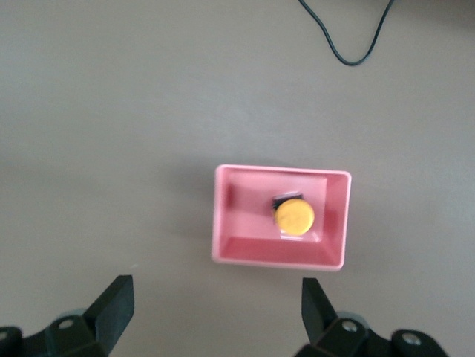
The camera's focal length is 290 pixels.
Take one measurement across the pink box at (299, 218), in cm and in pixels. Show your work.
Physical size ≈ 14.8 cm
Opposite edges: (213, 213), (347, 221)
Apparent size = √((347 - 213)² + (221 - 213)²) = 134 px
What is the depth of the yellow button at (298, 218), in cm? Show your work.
Physical size ≈ 3.9 cm
Opposite edges: (278, 207), (311, 225)
Apparent size = √((311 - 278)² + (225 - 207)²) = 38 px
Depth = focal length · physical size / apparent size = 290 · 3.9 / 38 = 29.8 cm
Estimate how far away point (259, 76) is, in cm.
37.3
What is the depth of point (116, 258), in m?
0.41
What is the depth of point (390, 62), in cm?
36.2
